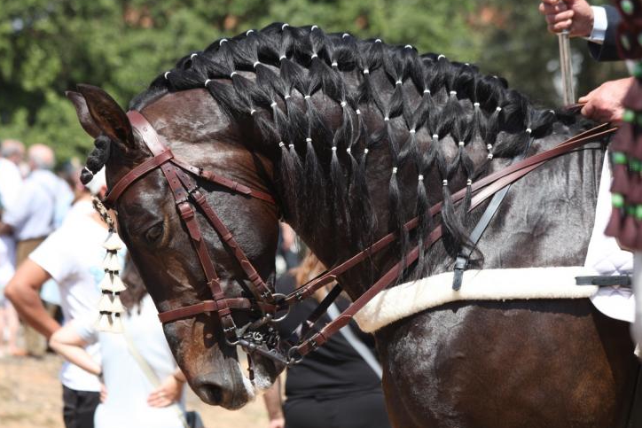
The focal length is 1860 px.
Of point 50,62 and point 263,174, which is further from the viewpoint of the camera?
point 50,62

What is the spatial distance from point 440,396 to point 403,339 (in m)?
0.28

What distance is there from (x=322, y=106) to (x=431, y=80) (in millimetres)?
386

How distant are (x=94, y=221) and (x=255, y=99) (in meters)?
4.88

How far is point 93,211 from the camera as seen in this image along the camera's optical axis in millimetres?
11013

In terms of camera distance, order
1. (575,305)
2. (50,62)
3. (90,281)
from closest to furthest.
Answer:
(575,305) → (90,281) → (50,62)

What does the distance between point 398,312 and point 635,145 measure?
217 centimetres

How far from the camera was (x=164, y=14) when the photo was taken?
5516cm

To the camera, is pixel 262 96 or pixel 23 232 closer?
pixel 262 96

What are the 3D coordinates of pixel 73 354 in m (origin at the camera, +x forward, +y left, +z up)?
(10.34, 1.38, -0.78)

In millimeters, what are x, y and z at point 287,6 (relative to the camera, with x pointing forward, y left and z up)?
(53232, 952, 5938)

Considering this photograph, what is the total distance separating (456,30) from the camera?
192 ft

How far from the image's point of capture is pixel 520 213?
5868mm

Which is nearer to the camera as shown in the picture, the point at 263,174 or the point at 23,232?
the point at 263,174

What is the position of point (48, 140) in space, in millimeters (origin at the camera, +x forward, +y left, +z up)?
(47669, 6988, 1886)

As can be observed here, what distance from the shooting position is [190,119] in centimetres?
623

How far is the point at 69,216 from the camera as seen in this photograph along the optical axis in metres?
11.1

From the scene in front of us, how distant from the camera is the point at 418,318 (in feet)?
19.3

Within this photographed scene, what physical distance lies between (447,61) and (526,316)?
1.20 meters

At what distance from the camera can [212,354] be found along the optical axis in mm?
6274

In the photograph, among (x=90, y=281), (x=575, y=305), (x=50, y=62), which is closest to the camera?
(x=575, y=305)

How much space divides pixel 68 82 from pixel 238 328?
153 ft

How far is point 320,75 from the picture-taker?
6.22 m
